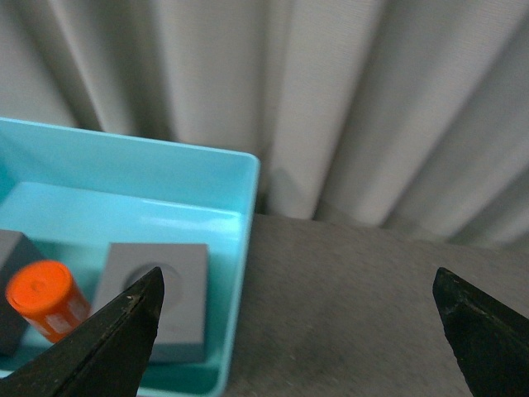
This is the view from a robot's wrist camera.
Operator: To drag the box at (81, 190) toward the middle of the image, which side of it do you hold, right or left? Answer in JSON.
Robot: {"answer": "right"}
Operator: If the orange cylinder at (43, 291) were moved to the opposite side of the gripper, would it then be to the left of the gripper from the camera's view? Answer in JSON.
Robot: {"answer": "no"}
